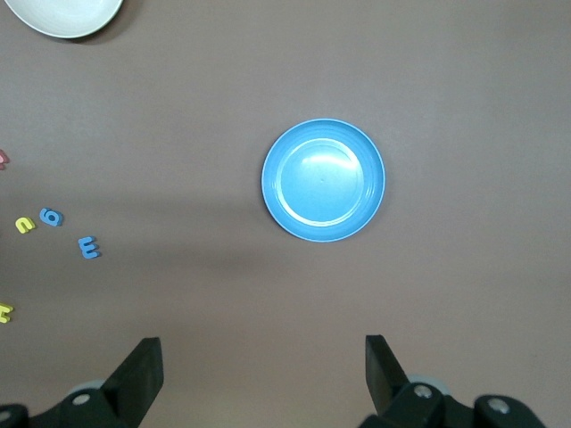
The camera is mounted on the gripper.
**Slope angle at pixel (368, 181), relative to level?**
20°

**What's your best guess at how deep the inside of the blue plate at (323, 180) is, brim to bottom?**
0.018 m

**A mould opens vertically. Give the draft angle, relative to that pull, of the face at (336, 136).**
73°

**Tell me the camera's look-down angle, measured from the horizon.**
82°

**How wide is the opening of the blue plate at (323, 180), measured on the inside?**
0.187 m

